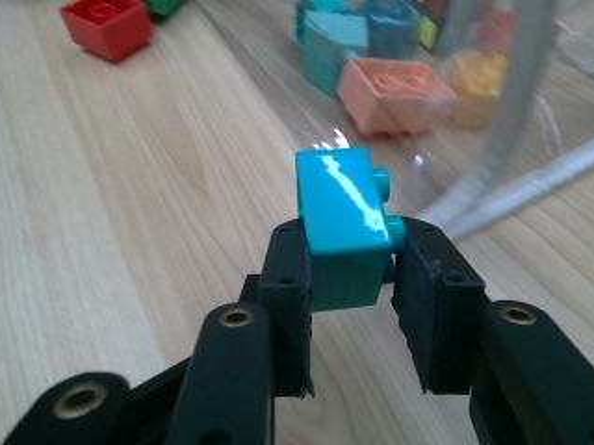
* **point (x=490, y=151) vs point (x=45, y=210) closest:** Point (x=490, y=151).
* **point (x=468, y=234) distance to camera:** 0.165 meters.
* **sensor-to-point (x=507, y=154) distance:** 0.118 meters.
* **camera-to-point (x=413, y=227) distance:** 0.091 meters.
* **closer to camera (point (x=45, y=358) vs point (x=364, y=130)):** Point (x=45, y=358).
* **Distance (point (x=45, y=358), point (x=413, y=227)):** 0.125 meters.
